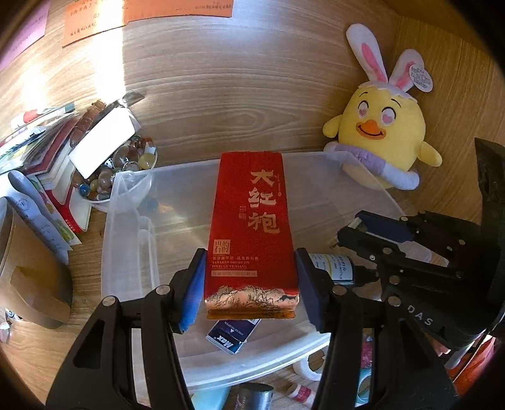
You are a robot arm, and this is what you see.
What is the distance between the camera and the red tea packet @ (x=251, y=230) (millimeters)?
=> In this image, the depth of the red tea packet @ (x=251, y=230) is roughly 123 mm.
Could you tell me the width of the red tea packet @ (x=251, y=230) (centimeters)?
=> The span of the red tea packet @ (x=251, y=230) from edge to edge is 5.2 cm.
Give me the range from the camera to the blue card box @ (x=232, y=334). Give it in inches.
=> The blue card box @ (x=232, y=334) sits 5.0 in from the camera.
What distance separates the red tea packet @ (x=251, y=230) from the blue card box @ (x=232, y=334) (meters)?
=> The estimated distance from the blue card box @ (x=232, y=334) to the red tea packet @ (x=251, y=230) is 0.087 m.
